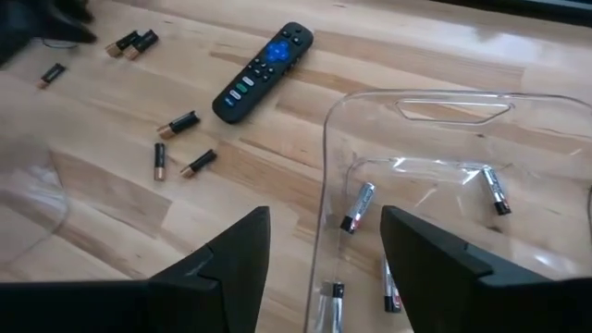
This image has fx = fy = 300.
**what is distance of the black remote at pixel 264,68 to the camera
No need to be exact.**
roughly 33 cm

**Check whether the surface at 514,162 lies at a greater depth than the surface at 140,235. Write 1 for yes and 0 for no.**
0

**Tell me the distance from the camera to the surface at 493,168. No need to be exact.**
roughly 28 cm

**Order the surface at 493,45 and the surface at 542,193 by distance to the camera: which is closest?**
the surface at 542,193

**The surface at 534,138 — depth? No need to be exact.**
roughly 28 cm

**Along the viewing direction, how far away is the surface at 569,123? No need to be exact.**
roughly 28 cm

